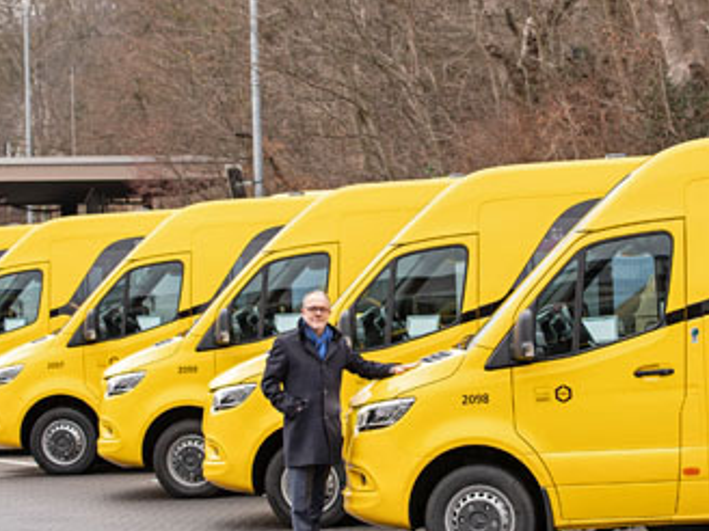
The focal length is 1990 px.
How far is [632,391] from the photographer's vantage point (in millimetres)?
11703

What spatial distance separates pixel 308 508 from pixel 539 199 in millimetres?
3689

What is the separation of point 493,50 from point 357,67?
422cm

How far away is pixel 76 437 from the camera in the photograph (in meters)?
19.9

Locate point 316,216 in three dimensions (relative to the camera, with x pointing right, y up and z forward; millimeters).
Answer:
(-313, 403, 16516)

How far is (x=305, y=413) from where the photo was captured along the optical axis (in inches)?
471

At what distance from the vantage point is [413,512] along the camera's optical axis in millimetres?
11983

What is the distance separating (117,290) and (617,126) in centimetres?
985

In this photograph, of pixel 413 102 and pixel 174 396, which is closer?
pixel 174 396

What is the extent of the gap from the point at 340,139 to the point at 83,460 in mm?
16178

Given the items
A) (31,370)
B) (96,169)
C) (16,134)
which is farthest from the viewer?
(16,134)

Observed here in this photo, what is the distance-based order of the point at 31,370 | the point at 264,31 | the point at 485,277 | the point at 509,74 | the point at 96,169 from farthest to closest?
the point at 96,169, the point at 264,31, the point at 509,74, the point at 31,370, the point at 485,277

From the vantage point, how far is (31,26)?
68223 millimetres

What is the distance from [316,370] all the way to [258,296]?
4786 millimetres

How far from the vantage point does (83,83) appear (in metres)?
69.7

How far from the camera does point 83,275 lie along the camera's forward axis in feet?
72.5

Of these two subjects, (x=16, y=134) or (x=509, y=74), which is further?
(x=16, y=134)

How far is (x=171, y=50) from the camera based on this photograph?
42620 millimetres

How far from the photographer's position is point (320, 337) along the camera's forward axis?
12079mm

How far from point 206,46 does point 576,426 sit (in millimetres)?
30066

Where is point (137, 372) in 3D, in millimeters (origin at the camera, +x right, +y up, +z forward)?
(-1855, -914, 17064)

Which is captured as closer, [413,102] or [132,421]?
[132,421]

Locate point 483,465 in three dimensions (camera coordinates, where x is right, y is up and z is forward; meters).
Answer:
(0.76, -1.18, 11.82)
